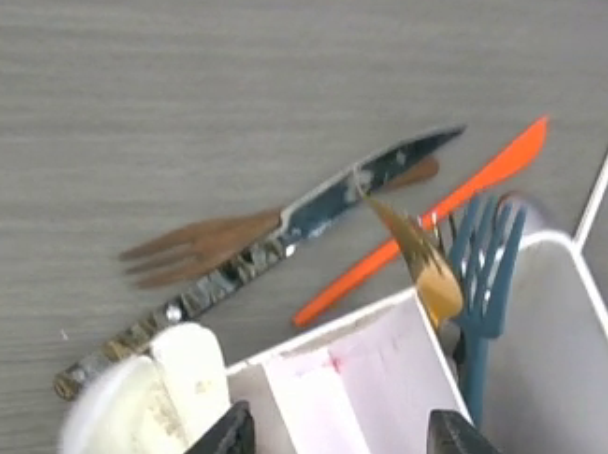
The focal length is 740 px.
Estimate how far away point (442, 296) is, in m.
0.228
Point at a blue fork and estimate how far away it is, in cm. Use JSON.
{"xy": [485, 232], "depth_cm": 21.4}
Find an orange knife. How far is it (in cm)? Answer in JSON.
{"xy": [522, 148], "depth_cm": 39.8}
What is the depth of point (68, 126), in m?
0.332
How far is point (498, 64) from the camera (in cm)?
40.7
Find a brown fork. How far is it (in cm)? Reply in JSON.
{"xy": [189, 251], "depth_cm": 33.3}
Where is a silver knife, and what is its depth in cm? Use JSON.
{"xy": [311, 213], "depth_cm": 34.8}
